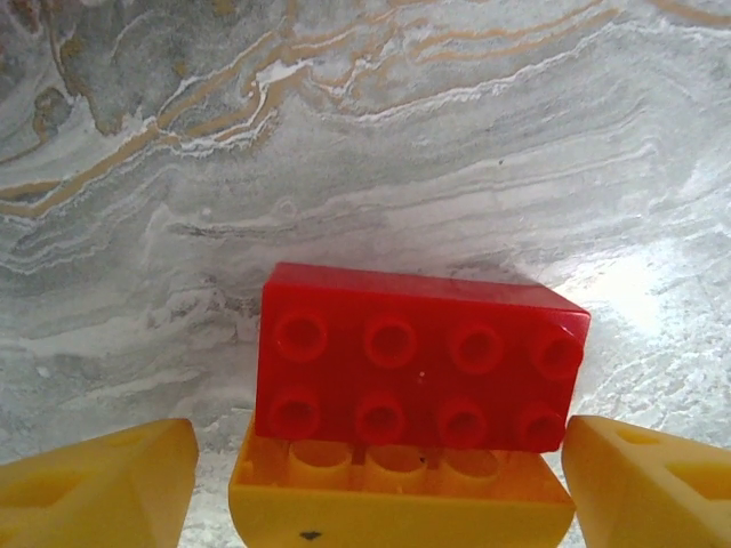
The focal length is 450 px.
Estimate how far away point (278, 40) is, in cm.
8.9
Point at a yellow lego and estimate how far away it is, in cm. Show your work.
Pixel: (400, 497)
Opposite edges: (229, 485), (572, 518)
Span in pixels = sqrt((572 - 229)^2 + (518 - 485)^2) = 345 px
Physical span: about 6.3 cm
Distance = focal length * physical span / span in pixels = 450 * 6.3 / 345 = 8.2 cm
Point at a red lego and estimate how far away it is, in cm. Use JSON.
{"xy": [417, 365], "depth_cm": 8.5}
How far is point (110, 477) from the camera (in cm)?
6.6
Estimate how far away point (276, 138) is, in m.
0.093
